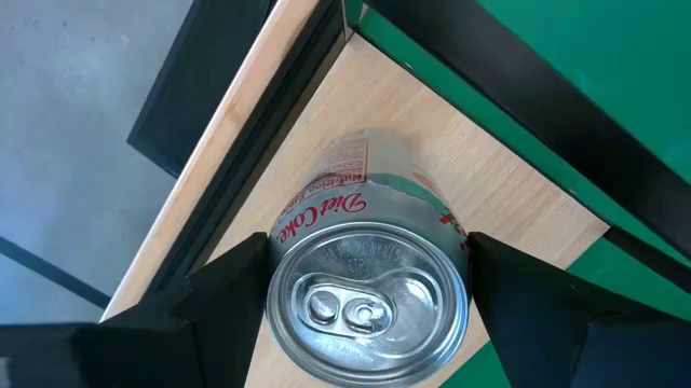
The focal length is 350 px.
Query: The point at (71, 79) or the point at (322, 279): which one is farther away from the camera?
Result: point at (71, 79)
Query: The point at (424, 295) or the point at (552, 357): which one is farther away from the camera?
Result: point at (424, 295)
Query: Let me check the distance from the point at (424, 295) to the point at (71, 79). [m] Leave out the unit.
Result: 1.318
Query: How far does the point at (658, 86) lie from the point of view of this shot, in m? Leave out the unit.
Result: 0.233
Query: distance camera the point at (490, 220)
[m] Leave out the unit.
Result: 0.232
